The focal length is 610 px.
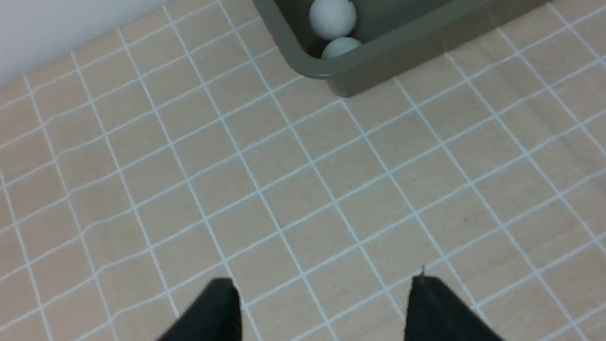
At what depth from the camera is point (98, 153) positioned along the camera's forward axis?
53.0 cm

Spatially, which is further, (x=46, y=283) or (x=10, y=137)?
(x=10, y=137)

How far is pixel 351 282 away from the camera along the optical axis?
446 millimetres

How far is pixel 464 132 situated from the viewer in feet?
1.58

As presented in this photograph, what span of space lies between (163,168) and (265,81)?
0.11 metres

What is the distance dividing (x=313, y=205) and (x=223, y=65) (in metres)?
0.16

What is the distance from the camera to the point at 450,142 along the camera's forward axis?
1.575 feet

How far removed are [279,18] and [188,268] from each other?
0.656 feet

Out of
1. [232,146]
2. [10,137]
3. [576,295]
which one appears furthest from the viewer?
[10,137]

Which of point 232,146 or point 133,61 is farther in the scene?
point 133,61

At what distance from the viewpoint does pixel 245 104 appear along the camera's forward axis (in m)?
0.53

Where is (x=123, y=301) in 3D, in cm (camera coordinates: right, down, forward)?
(-13.6, 9.9, 46.9)

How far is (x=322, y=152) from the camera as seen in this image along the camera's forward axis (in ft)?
1.62

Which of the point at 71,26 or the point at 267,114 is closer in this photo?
the point at 267,114

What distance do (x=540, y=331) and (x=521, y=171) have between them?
118 millimetres

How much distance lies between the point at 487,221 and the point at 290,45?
0.19 metres

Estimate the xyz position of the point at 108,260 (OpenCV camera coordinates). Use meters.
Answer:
(-0.153, 0.071, 0.485)

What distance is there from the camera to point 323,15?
50.8 centimetres

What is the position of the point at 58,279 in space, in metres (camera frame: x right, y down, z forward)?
(-0.191, 0.086, 0.486)

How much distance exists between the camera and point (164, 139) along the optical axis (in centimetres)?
52.5

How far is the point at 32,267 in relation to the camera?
1.620ft

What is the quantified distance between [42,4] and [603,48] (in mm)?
472

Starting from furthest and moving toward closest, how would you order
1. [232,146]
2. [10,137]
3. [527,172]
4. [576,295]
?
[10,137] > [232,146] > [527,172] > [576,295]
